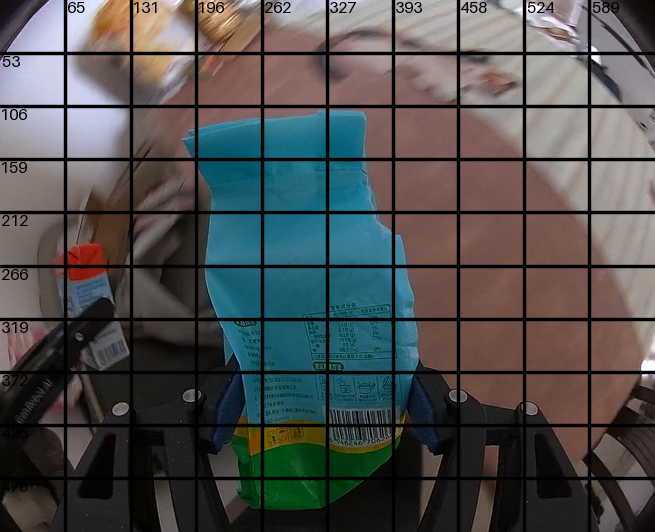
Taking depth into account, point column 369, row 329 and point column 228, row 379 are 5 centimetres apart.
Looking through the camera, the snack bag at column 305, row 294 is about 9 centimetres away.
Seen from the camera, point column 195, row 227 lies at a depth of 65 centimetres.
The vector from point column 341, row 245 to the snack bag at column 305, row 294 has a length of 2 centimetres.
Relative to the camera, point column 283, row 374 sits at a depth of 9 centimetres.
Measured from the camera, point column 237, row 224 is 9 centimetres away.
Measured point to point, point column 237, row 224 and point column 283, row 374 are 6 centimetres apart.
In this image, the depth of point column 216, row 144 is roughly 8 centimetres.
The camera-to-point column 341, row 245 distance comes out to 9 centimetres.
